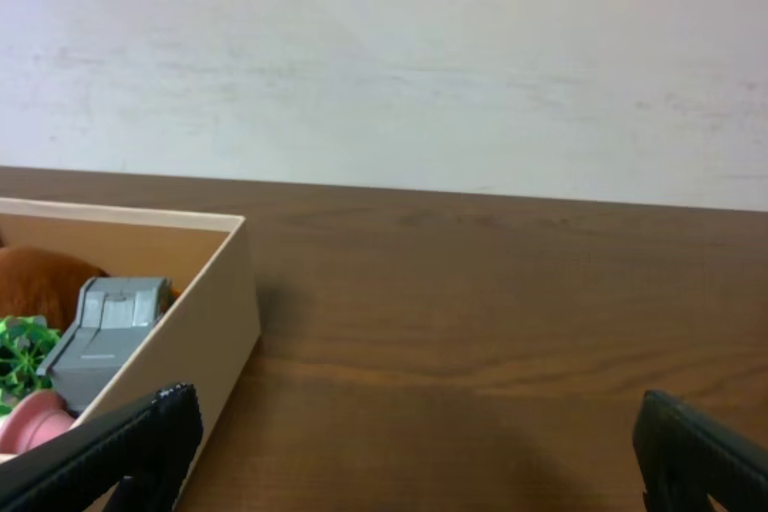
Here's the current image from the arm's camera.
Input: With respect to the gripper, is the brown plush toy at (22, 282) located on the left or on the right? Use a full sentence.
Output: For alignment with the brown plush toy at (22, 282), the direction of travel is left.
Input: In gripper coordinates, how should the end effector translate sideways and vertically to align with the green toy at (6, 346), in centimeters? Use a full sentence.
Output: To line the gripper up with the green toy at (6, 346) in its own frame, it should move 21 centimeters to the left and 7 centimeters down.
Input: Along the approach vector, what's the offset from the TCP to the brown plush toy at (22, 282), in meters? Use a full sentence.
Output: Projected onto the approach axis, the distance from the fingertips to the brown plush toy at (22, 282) comes to 0.16 meters.
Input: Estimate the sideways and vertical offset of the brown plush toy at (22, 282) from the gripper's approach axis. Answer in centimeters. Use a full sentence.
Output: To center the brown plush toy at (22, 282) on the tool axis, the gripper moves 23 centimeters to the left and 6 centimeters down.
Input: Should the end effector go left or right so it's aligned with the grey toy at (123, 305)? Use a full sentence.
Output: With respect to the fingers, the grey toy at (123, 305) is located on the left.
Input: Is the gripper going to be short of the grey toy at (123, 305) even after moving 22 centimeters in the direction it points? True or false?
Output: False
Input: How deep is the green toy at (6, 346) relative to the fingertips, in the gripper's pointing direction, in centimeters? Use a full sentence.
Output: The approach-axis offset between the TCP and the green toy at (6, 346) is 12 centimeters.
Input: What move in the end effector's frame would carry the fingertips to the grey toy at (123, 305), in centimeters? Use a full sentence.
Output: The TCP reaches the grey toy at (123, 305) after a tool-frame translation of 17 centimeters to the left, 7 centimeters down and 16 centimeters forward.
